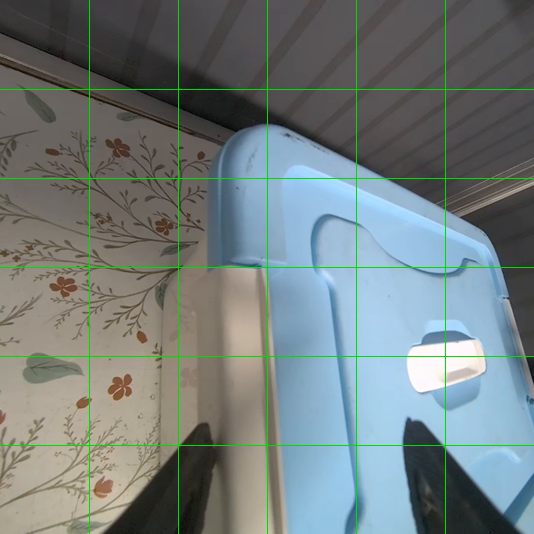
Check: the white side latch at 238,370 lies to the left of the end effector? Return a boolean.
True
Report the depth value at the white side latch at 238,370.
10.9 cm.
